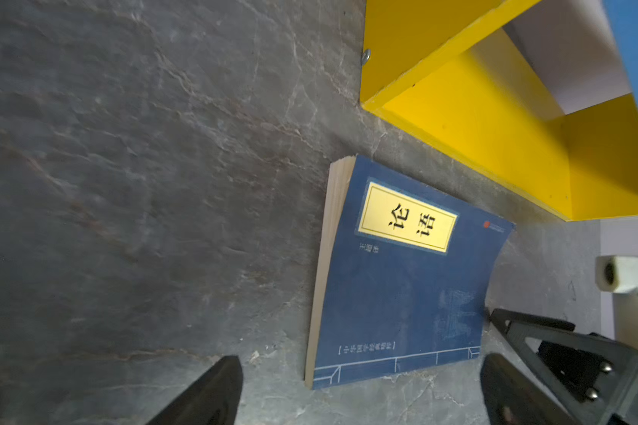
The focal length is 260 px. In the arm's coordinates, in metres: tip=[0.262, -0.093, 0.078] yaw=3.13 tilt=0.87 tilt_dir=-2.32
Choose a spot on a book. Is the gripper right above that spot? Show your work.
Book: pixel (409, 250)
Where the gripper would land: (279, 334)
Gap right in the picture: about 0.086 m
Gap up in the picture: about 0.047 m
Picture right, in the arm's axes = (cos(yaw), sin(yaw)) = (cos(3.13), sin(3.13)) = (-1.000, 0.012)
Picture up, in the arm's axes = (-sin(yaw), cos(yaw)) = (-0.012, -1.000)
Move = gap right * picture right + gap up * picture up = 0.086 * (-1.000, 0.012) + 0.047 * (-0.012, -1.000) = (-0.087, -0.046) m
Target = tip + move = (0.262, -0.093) + (-0.087, -0.046) = (0.175, -0.139) m
Distance to move = sqrt((-0.087)^2 + (-0.046)^2) = 0.098 m
Lined up (within 0.02 m)? 0.098 >= 0.02, so no
